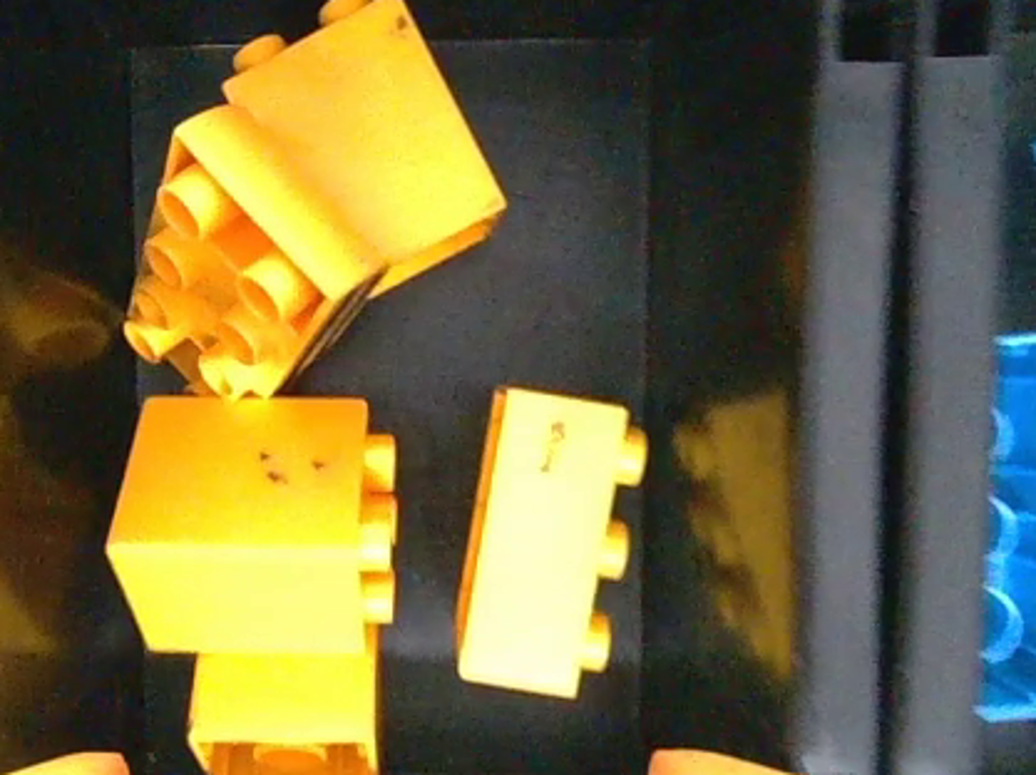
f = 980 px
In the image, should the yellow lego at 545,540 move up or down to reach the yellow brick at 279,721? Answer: down
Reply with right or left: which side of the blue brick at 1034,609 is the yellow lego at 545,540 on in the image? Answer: left
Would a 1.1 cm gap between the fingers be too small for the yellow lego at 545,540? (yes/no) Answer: yes
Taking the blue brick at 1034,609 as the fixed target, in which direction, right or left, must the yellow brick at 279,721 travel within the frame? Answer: right
